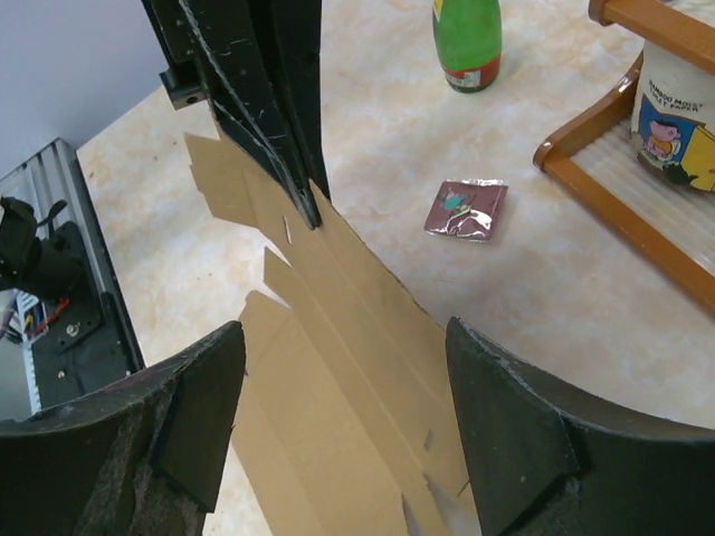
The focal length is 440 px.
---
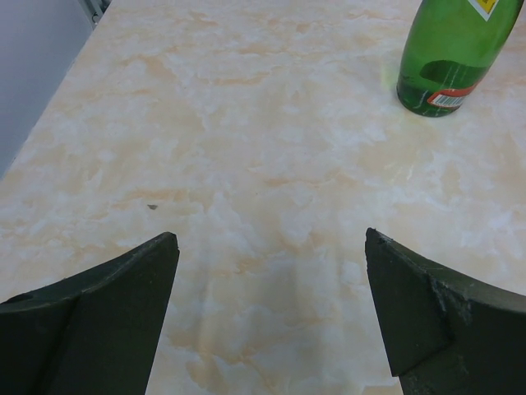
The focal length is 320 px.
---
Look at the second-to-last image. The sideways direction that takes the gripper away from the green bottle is left.
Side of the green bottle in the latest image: right.
